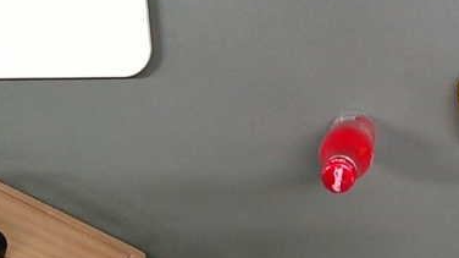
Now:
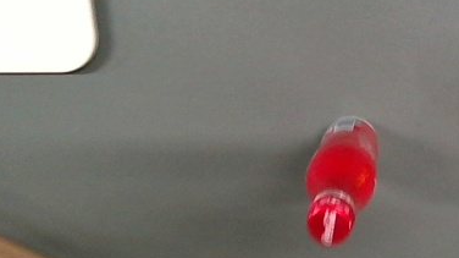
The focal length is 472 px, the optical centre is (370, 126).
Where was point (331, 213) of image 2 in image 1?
[339, 169]
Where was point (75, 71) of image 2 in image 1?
[132, 76]
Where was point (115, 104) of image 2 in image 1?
[163, 102]
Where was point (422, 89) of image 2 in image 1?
[410, 89]
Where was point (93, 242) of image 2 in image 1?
[141, 217]
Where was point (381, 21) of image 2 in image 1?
[377, 35]
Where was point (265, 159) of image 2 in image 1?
[284, 146]
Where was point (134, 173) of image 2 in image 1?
[177, 158]
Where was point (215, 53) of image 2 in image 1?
[245, 61]
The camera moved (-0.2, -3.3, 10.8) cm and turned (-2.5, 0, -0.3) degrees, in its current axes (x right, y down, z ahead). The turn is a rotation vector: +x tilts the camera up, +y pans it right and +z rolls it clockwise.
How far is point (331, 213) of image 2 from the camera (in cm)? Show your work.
In image 1: (339, 169)
Lens distortion: small
With the camera's turn undone = (339, 169) rotated by (2.5, 0, 0.3) degrees = (339, 148)
Shift in y = 148 - 213 = -65 px
Pixels from centre = 148 - 126 = 22 px
Depth = (focal length * move down - pixels from centre * move ahead) / shift = (472 * (-3.3) - 22 * 10.8) / (-65) = (-1557.6 - 237.6) / (-65) = -1795.2 / (-65) = 27.6 cm
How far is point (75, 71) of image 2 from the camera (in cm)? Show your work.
In image 1: (132, 76)
Lens distortion: small
With the camera's turn undone = (132, 76) rotated by (2.5, 0, 0.3) degrees = (131, 54)
Shift in x = 131 - 75 = 56 px
Pixels from centre = 131 - 370 = -239 px
Depth = (focal length * move right - pixels from centre * move ahead) / shift = (472 * (-0.2) - (-239) * 10.8) / 56 = (-94.4 - (-2581.2)) / 56 = 2486.8 / 56 = 44.4 cm
